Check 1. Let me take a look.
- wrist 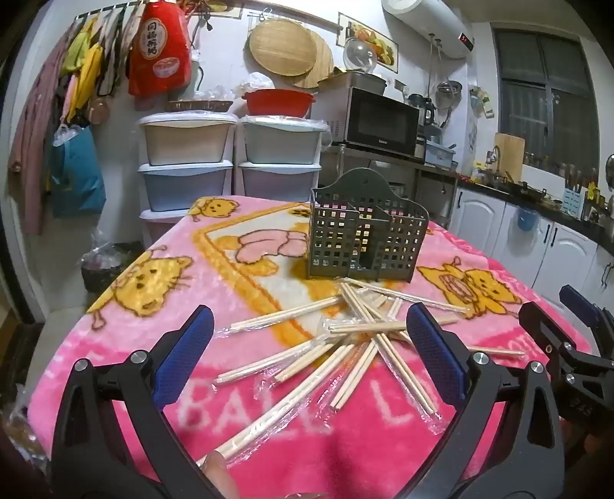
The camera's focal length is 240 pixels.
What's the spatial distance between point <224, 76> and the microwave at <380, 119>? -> 0.763 metres
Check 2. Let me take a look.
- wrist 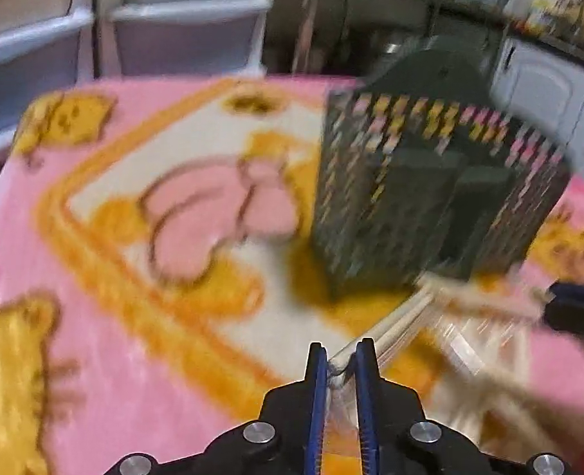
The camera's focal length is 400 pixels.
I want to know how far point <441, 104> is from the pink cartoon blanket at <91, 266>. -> It's about 0.280 metres.
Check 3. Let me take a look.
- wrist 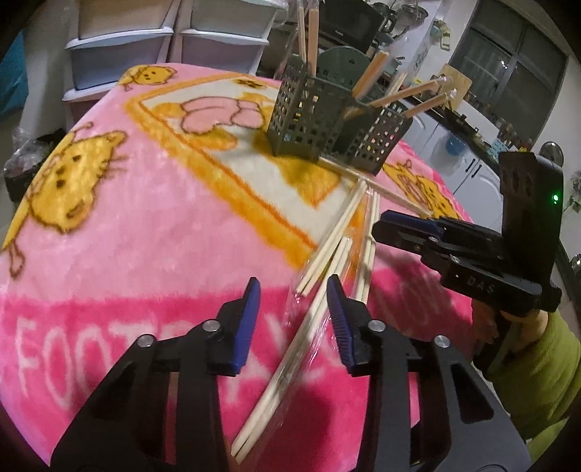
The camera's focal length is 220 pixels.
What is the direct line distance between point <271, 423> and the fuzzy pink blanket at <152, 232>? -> I'd say 0.146 metres.
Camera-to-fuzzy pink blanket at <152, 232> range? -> Maybe 0.140 metres.
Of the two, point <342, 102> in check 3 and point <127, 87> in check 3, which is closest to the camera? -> Point <342, 102> in check 3 is closer.
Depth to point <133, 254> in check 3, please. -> About 0.124 metres from the camera.
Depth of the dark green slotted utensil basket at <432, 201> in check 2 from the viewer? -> 0.227 metres, roughly.
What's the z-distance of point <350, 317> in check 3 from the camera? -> Maybe 0.083 metres.
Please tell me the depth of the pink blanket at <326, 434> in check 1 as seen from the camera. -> Roughly 0.132 metres from the viewpoint.
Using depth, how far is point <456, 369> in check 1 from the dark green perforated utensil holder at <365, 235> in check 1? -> That's roughly 0.292 metres.
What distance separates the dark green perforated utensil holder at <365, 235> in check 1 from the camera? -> It's roughly 0.344 metres from the lens.
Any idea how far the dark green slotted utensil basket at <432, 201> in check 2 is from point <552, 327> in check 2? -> Close to 0.104 metres.
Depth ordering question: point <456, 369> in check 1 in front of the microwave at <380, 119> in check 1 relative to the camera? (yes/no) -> yes
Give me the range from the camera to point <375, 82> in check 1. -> Roughly 0.873 metres from the viewpoint.
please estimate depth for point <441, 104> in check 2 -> Estimated at 0.265 metres.
